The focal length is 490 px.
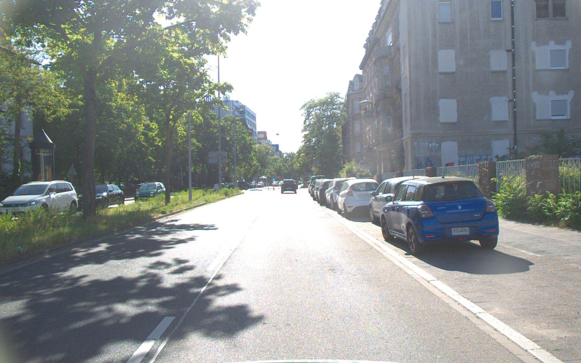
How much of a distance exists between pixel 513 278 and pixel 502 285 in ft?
1.72

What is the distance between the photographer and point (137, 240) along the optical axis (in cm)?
1201

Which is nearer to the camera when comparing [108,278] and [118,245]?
[108,278]

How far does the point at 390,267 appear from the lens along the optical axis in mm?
8516

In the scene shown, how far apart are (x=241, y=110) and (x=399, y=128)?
66.8 ft

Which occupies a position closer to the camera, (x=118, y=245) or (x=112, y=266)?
(x=112, y=266)

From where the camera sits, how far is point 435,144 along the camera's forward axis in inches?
1480

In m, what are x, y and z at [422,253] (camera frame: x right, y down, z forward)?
(2.59, 1.46, 9.95)

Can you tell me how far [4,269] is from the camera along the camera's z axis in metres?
8.24

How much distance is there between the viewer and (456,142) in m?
37.5

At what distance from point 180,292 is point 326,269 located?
2.69 metres

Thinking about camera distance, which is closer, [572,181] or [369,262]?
[369,262]

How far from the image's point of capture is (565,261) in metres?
8.11

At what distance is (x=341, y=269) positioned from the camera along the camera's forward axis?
8301mm

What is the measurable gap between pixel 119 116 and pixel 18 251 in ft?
146

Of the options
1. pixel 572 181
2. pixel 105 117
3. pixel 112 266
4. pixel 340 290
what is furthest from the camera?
pixel 105 117

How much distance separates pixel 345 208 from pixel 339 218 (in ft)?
3.93

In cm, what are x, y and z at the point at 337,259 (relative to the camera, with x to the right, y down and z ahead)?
(81, 147, 923)

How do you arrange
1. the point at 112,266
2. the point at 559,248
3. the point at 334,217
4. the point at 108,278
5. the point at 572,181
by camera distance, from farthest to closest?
the point at 334,217 > the point at 572,181 > the point at 559,248 > the point at 112,266 > the point at 108,278

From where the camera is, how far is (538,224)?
12957mm

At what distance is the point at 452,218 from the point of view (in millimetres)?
9583

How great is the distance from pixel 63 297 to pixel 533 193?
1288cm

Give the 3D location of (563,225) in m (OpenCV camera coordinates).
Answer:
(6.84, 1.14, 12.46)
